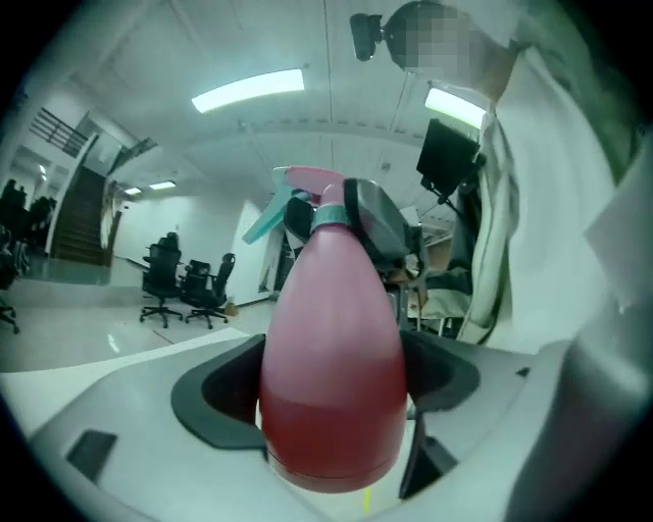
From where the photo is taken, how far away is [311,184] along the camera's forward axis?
11.5 cm

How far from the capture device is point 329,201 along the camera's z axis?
3.62 inches

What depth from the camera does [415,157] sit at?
1574 mm

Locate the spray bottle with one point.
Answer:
[332,347]

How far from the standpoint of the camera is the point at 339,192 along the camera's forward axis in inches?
3.70

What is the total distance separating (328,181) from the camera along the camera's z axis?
0.11 meters
